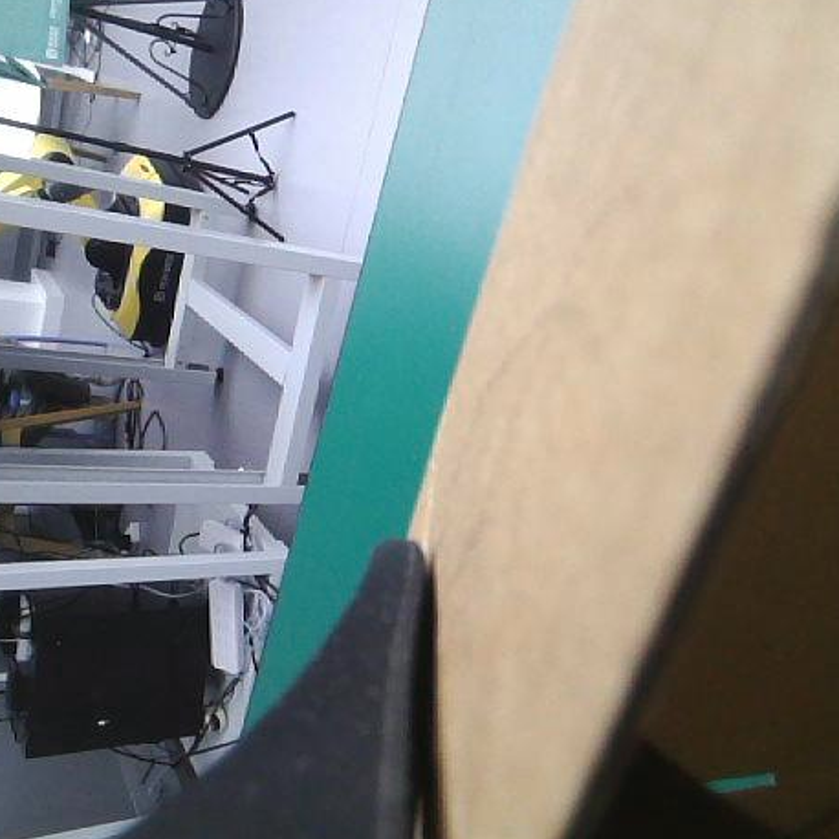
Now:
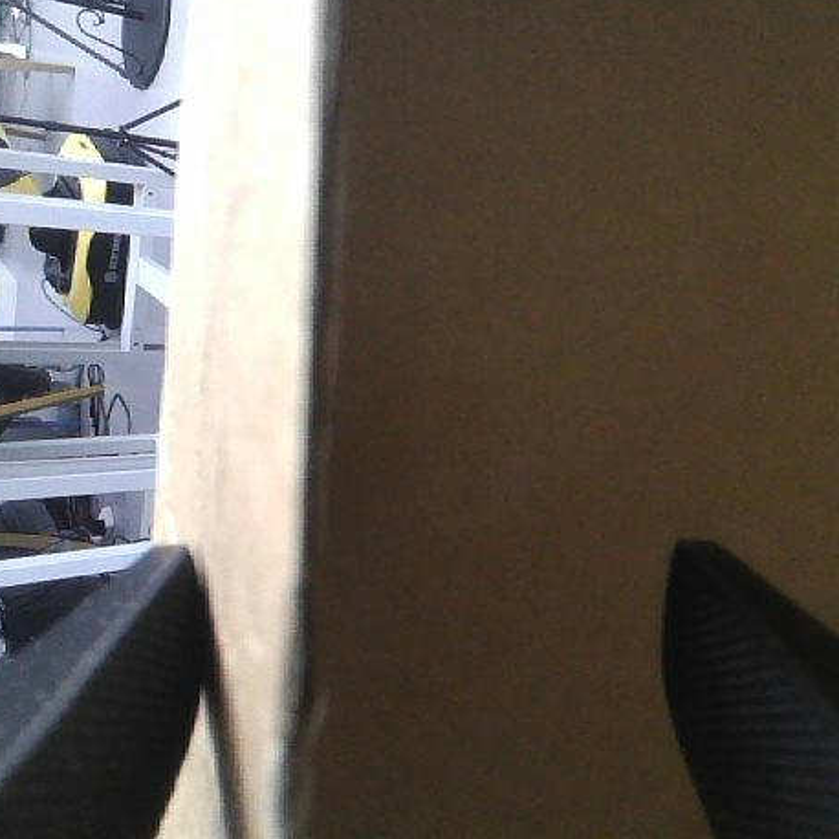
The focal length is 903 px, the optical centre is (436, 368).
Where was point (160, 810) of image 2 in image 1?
on the gripper
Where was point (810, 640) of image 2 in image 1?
on the gripper
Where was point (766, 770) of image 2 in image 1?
on the gripper
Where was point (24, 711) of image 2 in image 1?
on the gripper
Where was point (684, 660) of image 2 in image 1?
on the gripper
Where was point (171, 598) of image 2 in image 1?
on the gripper
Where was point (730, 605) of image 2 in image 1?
on the gripper
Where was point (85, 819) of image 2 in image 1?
on the gripper
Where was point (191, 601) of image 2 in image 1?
on the gripper
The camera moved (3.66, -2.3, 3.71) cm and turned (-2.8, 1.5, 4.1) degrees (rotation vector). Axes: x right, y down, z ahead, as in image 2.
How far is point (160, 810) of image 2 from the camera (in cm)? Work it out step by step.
In image 1: it moves with the camera, so can't triangulate
Depth ~ 10.3 cm
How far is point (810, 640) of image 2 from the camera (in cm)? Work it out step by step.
In image 1: it moves with the camera, so can't triangulate
Depth ~ 9.1 cm
